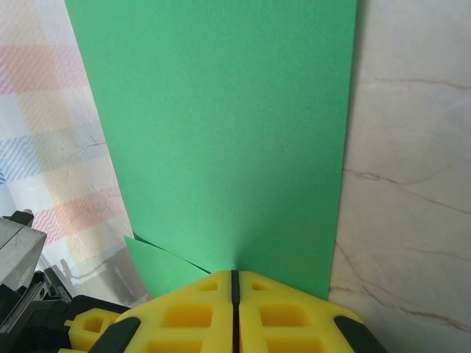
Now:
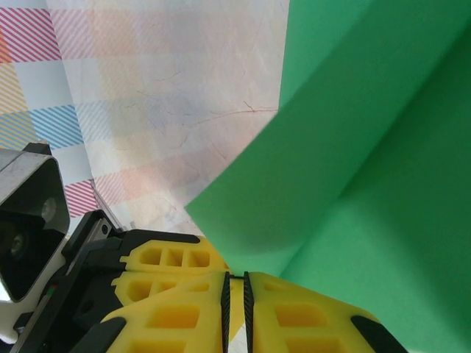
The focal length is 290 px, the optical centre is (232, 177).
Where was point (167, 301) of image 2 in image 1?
on the gripper
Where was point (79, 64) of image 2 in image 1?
out of view
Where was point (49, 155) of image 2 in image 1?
moved
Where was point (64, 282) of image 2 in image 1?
moved
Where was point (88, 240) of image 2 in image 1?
moved
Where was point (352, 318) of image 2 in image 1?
on the gripper
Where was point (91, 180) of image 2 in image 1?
hidden
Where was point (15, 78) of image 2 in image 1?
out of view
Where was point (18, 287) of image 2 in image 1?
out of view
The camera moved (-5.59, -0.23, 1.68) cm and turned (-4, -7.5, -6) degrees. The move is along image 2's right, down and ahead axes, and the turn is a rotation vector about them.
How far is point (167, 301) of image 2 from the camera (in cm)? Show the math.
Same point in image 1: it moves with the camera, so can't triangulate
Depth by eye ≈ 7.0 cm
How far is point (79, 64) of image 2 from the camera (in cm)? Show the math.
Same point in image 1: out of view, so can't triangulate
Depth by eye ≈ 41.7 cm
